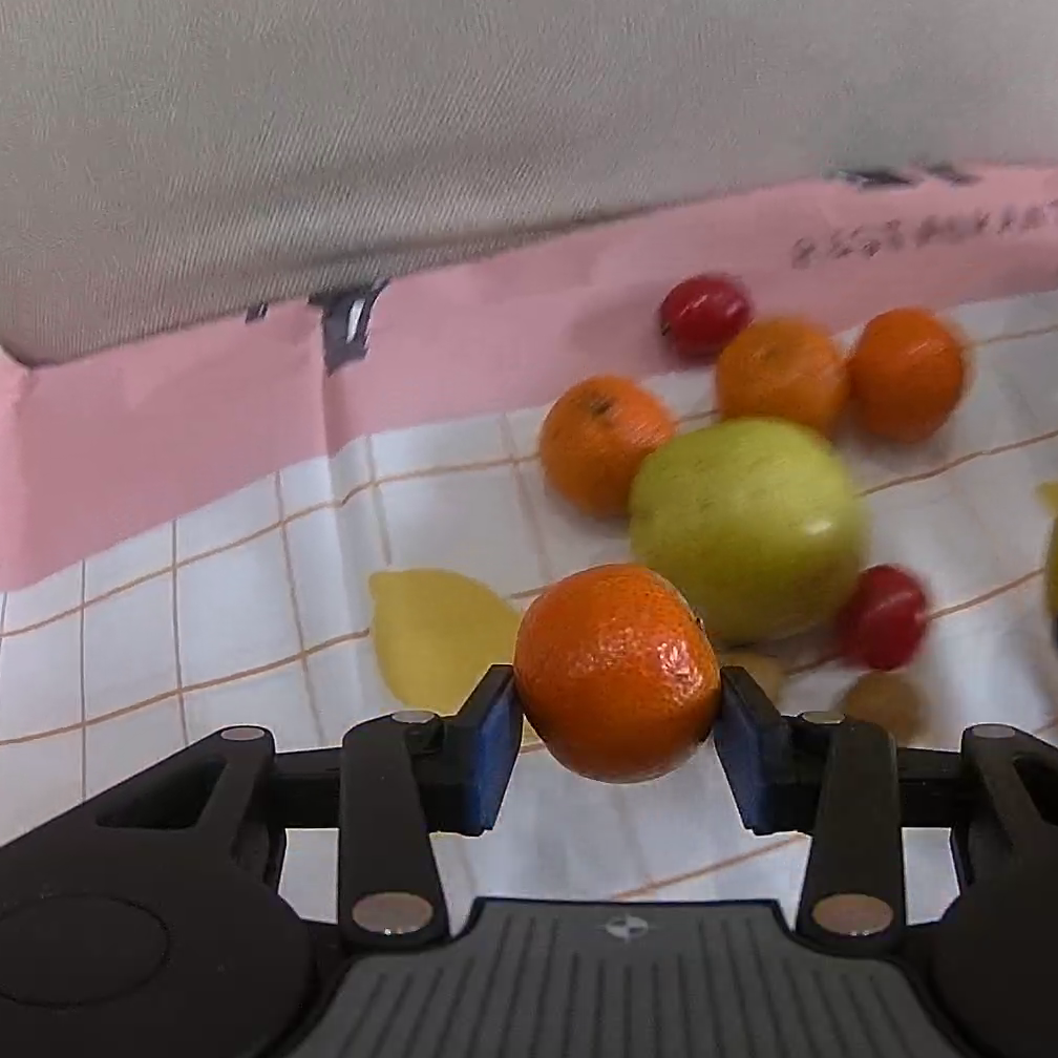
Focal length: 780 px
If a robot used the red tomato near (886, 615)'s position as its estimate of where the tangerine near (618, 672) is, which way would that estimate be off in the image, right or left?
right
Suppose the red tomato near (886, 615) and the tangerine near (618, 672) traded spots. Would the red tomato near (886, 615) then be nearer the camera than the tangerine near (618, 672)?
yes
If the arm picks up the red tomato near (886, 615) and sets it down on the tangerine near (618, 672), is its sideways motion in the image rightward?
no
